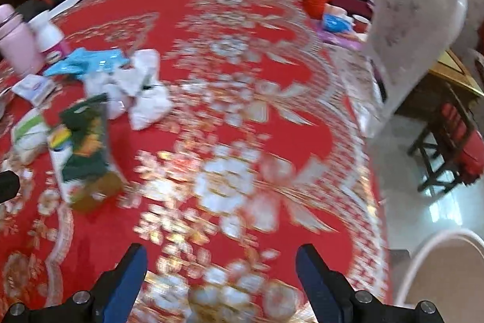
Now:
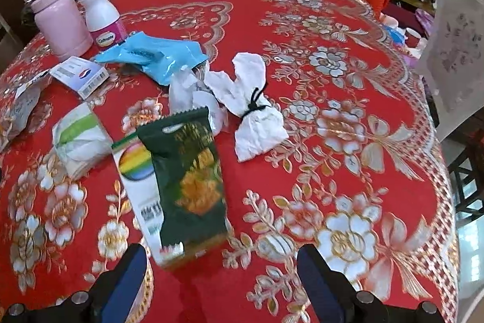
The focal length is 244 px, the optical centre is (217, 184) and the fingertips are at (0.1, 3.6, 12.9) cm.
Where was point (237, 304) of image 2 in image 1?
[127, 237]
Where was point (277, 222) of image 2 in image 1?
[160, 170]
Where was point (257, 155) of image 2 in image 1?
[151, 124]
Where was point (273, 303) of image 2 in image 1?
[155, 234]
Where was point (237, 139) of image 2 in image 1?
[132, 113]
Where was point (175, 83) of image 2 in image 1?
[89, 80]
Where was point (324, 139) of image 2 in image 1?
[210, 104]
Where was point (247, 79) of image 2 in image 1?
[144, 69]
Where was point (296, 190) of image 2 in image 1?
[178, 144]
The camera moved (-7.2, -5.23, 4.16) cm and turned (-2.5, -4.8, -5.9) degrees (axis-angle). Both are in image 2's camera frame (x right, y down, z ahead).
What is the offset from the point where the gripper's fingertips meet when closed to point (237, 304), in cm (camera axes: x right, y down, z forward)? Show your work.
Same point in image 1: (127, 237)
Lens distortion: too large to triangulate
Estimated depth ≈ 14.7 cm
Right of the camera ≈ 1.3 cm
Down from the camera ≈ 7.9 cm
From the fingertips = (right, down, depth) - fingertips = (1.3, 7.9, 14.7) - (0.1, 3.6, 12.9) = (1.2, 4.3, 1.8) cm
Between the fingers? no
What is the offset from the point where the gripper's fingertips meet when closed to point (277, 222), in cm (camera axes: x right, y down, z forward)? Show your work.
Same point in image 1: (160, 170)
Lens distortion: small
With the camera's turn undone = (160, 170) rotated by (2.5, 4.8, 5.9) degrees = (183, 155)
Disparity in x = 183 - 277 = -94 px
Pixels from centre = 183 - 217 = -34 px
Depth = (focal length * move right - pixels from centre * move ahead) / disparity = (244 * (-7.2) - (-34) * 4.16) / (-94) = (-1756.8 - (-141.44)) / (-94) = -1615.36 / (-94) = 17.2 cm
Right of the camera = (x - centre x) * depth / focal length = (277 - 217) * 17.2 / 244 = 4.2 cm
Down from the camera = (y - centre y) * depth / focal length = (222 - 184) * 17.2 / 244 = 2.7 cm
From the fingertips = (right, down, depth) - fingertips = (4.2, 2.7, 17.2) - (0.1, 3.6, 12.9) = (4.1, -0.9, 4.3) cm
Between the fingers? no
